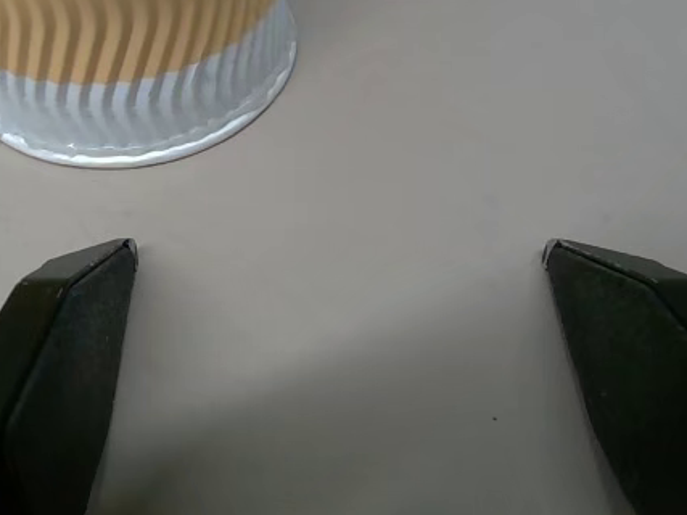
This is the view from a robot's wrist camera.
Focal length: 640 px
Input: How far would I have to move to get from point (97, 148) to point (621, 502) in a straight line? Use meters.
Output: 0.099 meters
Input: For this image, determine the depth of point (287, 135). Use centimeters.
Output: 12.1 centimeters
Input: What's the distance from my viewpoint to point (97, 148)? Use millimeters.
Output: 110 millimeters
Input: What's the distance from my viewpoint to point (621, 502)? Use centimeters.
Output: 8.9 centimeters
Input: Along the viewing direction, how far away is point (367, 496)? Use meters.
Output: 0.087 meters
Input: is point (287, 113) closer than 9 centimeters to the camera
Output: no
